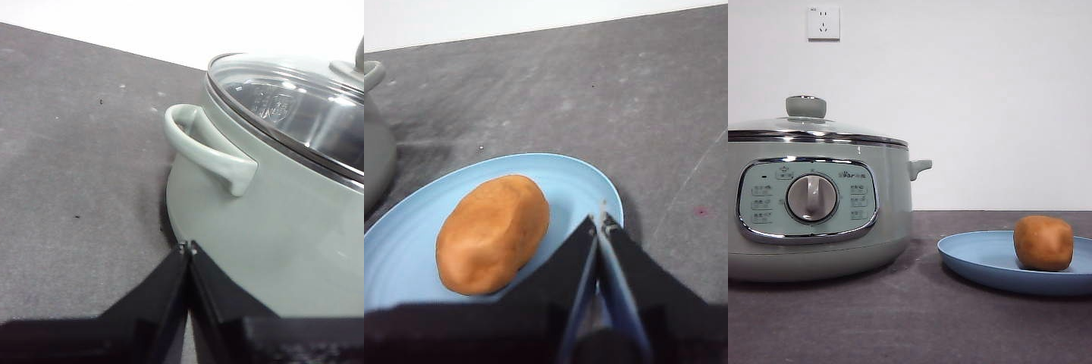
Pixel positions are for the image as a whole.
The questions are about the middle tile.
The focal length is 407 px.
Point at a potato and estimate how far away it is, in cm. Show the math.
Position in the image: (493, 234)
Endpoints: (444, 285), (536, 185)
Size in pixels = sqrt((536 - 444)^2 + (285 - 185)^2) = 136 px
Real size: about 8.6 cm
Distance from the camera = focal length * real size / size in pixels = 407 * 8.6 / 136 = 25.7 cm
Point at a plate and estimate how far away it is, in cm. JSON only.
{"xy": [384, 256], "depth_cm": 30.9}
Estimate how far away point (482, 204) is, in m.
0.261
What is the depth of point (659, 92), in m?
0.478
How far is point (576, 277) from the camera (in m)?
0.088
